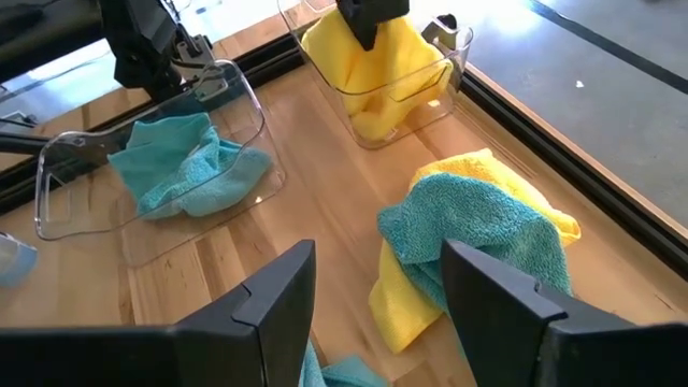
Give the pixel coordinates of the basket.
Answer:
[452,48]

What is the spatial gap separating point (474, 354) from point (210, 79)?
1.786 ft

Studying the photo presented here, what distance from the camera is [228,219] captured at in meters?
0.44

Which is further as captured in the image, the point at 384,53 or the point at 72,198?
the point at 72,198

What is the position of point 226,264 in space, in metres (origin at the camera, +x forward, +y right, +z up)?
(0.406, -0.146, -0.083)

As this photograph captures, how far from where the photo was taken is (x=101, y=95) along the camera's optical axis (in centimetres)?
67.6

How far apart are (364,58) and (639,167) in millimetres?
1382

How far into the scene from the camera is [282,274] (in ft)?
0.26

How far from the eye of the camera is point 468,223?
0.29 meters

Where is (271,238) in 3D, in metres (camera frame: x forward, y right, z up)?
(0.415, -0.095, -0.053)

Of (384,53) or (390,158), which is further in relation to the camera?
(390,158)

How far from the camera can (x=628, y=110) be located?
1439mm

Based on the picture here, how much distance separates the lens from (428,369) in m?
0.31

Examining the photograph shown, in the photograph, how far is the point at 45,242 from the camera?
47.5cm

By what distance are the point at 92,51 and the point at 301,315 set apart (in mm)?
948

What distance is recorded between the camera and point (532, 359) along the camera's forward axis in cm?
6.2

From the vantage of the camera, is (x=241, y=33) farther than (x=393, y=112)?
Yes

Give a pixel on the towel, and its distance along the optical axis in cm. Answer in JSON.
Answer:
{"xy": [371, 75], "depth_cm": 41.7}

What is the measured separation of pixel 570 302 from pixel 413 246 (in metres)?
0.24
